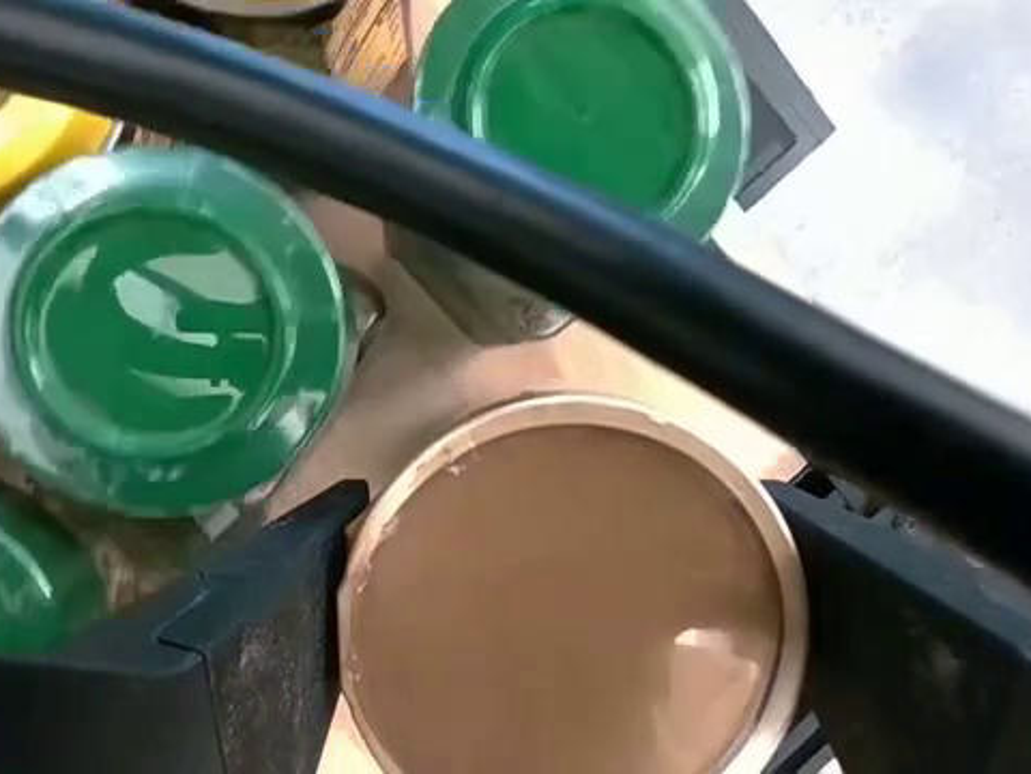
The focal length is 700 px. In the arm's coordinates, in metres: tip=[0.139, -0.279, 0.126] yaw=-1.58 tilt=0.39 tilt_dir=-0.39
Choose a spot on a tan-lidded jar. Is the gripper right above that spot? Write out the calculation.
Tan-lidded jar: pixel (572, 581)
Spot straight below the gripper: (564, 510)
Gap right in the picture ~ -0.005 m
Gap up in the picture ~ -0.005 m
Picture right, in the arm's axes = (cos(yaw), sin(yaw)) = (cos(-1.58), sin(-1.58)) = (-0.009, -1.000)
Picture up, in the arm's axes = (-sin(yaw), cos(yaw)) = (1.000, -0.009)
Move = gap right * picture right + gap up * picture up = -0.005 * (-0.009, -1.000) + (-0.005) * (1.000, -0.009) = (-0.005, 0.005) m
New position = tip + move = (0.139, -0.279) + (-0.005, 0.005) = (0.134, -0.274) m
Length of the move = sqrt((-0.005)**2 + 0.005**2) = 0.007 m
Lined up (within 0.02 m)? 0.007 < 0.02, so yes
